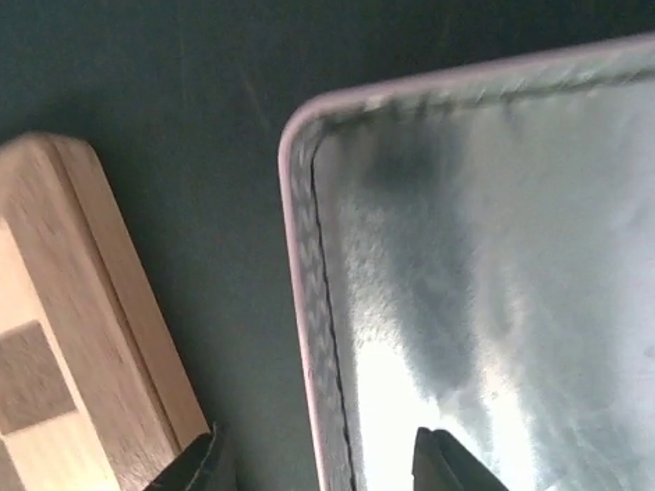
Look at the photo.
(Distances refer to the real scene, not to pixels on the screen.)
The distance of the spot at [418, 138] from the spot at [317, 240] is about 4.3 cm.
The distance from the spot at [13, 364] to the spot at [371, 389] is 11.4 cm.
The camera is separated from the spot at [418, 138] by 16.7 cm.
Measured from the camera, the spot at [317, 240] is 16.9 cm away.
